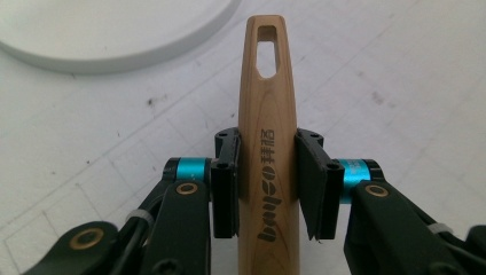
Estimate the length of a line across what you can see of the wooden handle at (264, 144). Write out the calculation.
Real size ≈ 1.9 cm
Opposite edges: (241, 144), (294, 144)
Size in pixels = 294 − 241 = 53 px
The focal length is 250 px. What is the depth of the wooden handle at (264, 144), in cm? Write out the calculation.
Distance from the camera = focal length × real size ÷ size in pixels = 250 × 1.9 ÷ 53 = 9.0 cm
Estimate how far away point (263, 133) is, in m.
0.085
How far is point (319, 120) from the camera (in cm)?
15.6
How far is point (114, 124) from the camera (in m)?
0.152
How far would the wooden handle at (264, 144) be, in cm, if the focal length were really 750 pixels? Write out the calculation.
Distance from the camera = focal length × real size ÷ size in pixels = 750 × 1.9 ÷ 53 = 26.9 cm
